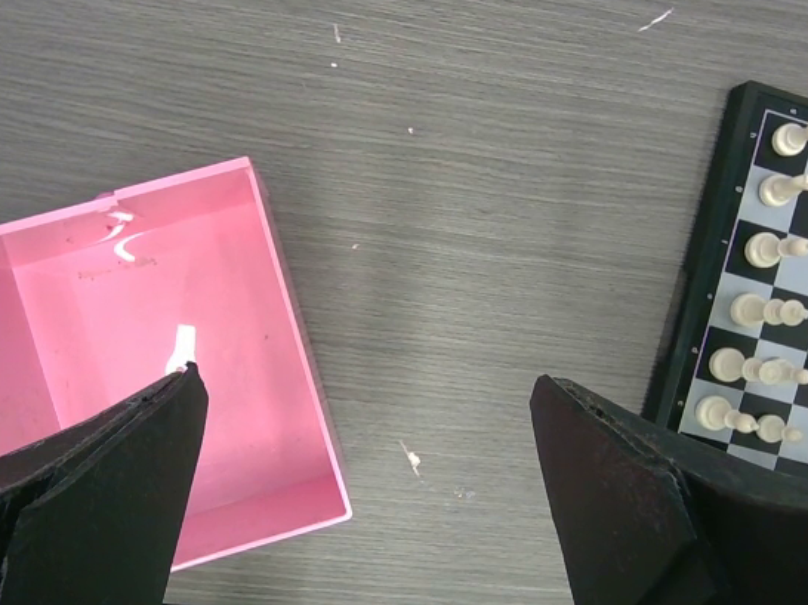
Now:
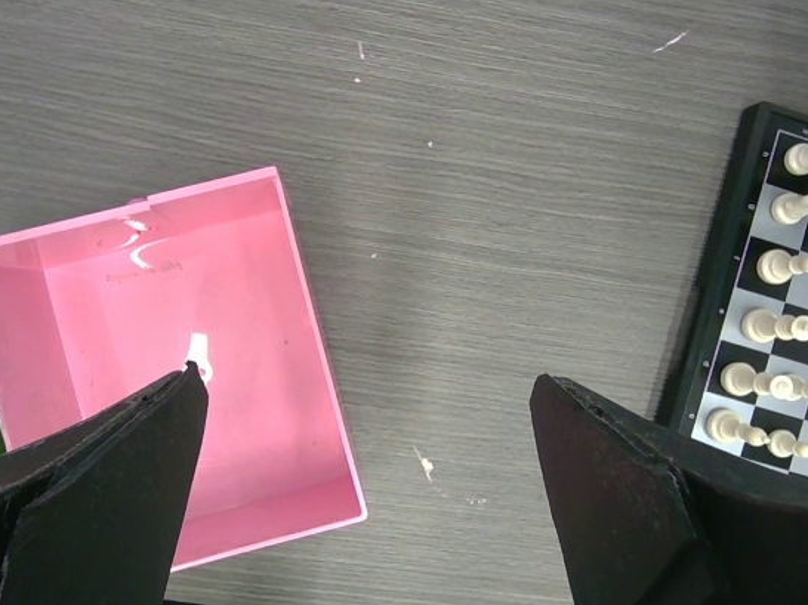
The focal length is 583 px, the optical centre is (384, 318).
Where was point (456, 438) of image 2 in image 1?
[443, 431]
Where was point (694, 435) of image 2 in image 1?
[683, 424]
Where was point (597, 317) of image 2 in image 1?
[584, 304]
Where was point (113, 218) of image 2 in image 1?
[82, 213]
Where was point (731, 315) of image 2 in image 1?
[720, 301]
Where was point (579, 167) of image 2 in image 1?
[563, 152]
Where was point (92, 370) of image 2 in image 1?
[67, 371]
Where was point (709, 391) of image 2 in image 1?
[698, 377]
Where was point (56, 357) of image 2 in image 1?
[29, 358]
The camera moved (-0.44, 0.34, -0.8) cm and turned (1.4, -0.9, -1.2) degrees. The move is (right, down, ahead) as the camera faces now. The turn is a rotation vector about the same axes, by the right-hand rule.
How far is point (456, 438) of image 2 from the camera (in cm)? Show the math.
Match in image 1: (443, 431)
Lens distortion: small
With the camera's turn undone = (443, 431) rotated by (-1.4, 0.9, 1.2) degrees = (450, 447)
Parallax in y = 447 - 438 = 9 px, too small to triangulate
Estimated depth: about 34.3 cm
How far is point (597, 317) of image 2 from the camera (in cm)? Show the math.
Match in image 1: (584, 304)
Lens distortion: small
With the camera's turn undone = (584, 304) rotated by (-1.4, 0.9, 1.2) degrees = (594, 323)
Parallax in y = 323 - 317 = 6 px, too small to triangulate
Estimated depth: about 34.6 cm
